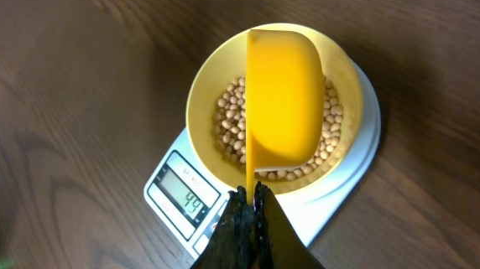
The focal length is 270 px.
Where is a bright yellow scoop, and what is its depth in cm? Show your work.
Location: (284, 85)
Opposite edges: (248, 116), (322, 116)
Size in pixels = 322 − 248 = 74 px
Physical size ≈ 2.8 cm
Depth = focal length × physical size ÷ size in pixels = 270 × 2.8 ÷ 74 = 10.2 cm
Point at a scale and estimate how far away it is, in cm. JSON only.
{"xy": [185, 194], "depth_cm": 25.6}
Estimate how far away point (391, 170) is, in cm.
22.0
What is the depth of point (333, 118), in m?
0.194
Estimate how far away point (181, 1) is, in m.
0.351
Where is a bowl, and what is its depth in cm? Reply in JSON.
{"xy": [223, 67], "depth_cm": 21.5}
